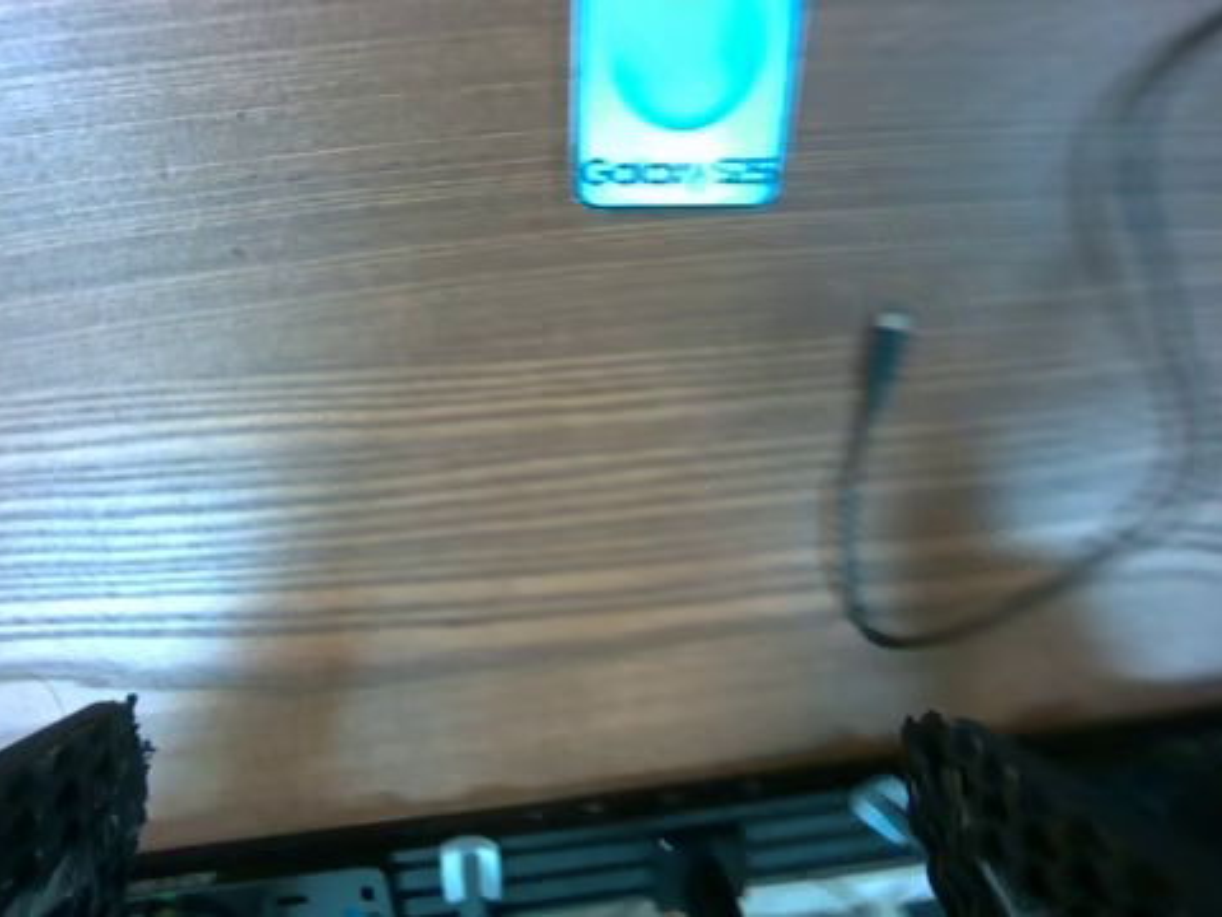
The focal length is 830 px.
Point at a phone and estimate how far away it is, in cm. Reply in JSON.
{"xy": [686, 62], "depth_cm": 26.1}
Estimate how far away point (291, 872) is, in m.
0.376
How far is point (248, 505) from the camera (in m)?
0.319
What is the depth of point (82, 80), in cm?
25.4
